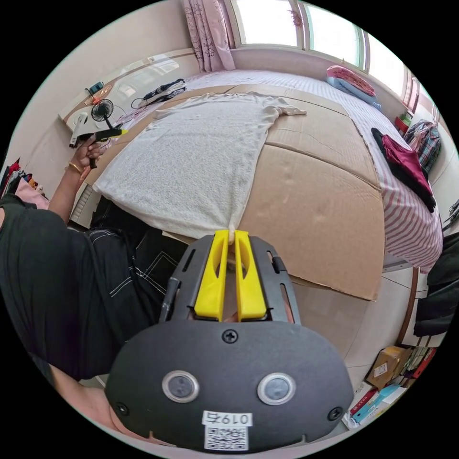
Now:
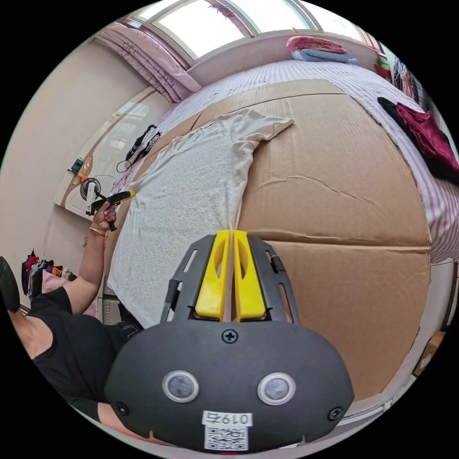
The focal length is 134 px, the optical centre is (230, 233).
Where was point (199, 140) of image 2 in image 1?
[234, 99]
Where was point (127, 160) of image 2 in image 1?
[144, 99]
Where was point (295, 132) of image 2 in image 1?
[305, 120]
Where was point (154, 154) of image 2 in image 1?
[179, 100]
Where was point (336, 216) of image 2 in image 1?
[320, 151]
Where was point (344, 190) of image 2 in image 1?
[326, 145]
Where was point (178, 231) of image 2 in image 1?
[211, 135]
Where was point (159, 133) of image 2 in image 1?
[184, 88]
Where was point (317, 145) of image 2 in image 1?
[316, 127]
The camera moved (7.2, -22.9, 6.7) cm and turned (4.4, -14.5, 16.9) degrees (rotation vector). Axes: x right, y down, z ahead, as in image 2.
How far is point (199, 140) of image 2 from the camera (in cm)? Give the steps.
In image 1: (234, 99)
Lens distortion: too large to triangulate
Estimated depth ≈ 40.7 cm
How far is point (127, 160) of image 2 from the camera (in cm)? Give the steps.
In image 1: (144, 99)
Lens distortion: too large to triangulate
Estimated depth ≈ 94.3 cm
